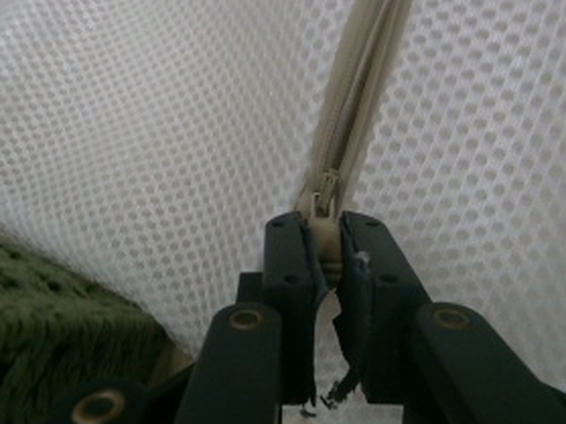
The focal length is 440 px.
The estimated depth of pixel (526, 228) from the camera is 12 cm.
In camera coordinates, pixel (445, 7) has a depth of 13 cm.
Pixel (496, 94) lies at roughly 13 cm from the camera.
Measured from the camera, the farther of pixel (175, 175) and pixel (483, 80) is pixel (175, 175).
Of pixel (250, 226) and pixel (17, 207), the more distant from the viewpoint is pixel (17, 207).
